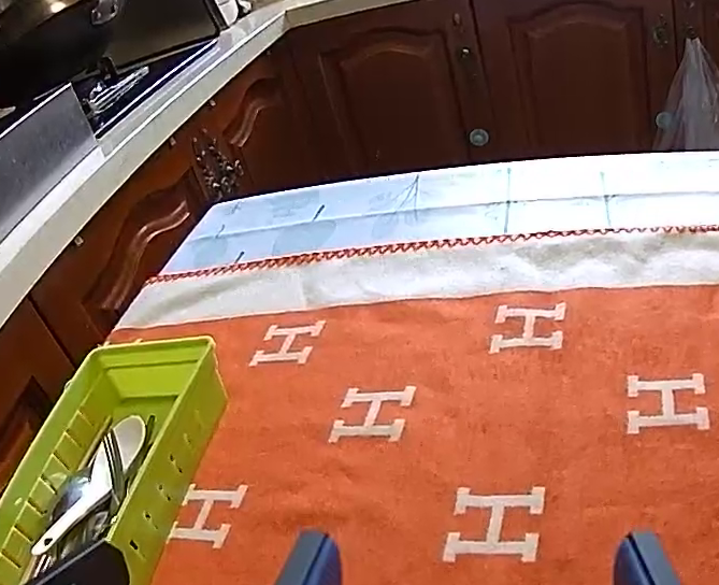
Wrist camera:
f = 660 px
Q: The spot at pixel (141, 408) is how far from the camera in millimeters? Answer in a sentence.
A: The spot at pixel (141, 408) has a depth from the camera of 467 millimeters.
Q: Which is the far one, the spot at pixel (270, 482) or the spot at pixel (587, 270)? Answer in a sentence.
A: Between the spot at pixel (270, 482) and the spot at pixel (587, 270), the greater distance from the camera belongs to the spot at pixel (587, 270).
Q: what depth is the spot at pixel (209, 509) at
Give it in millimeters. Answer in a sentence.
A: The depth of the spot at pixel (209, 509) is 370 millimeters.
